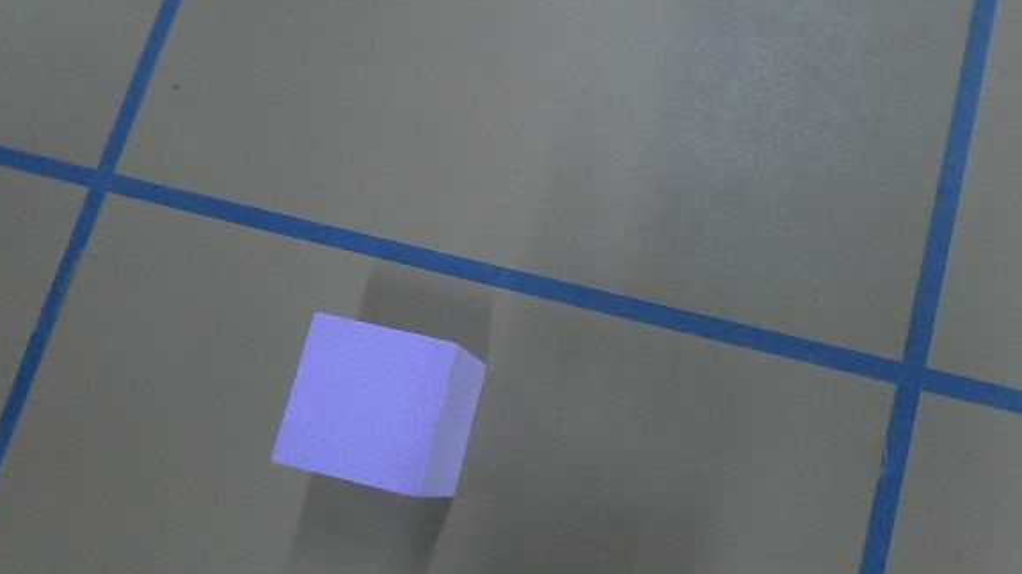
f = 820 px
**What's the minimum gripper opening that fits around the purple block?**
Approx. 7.7cm

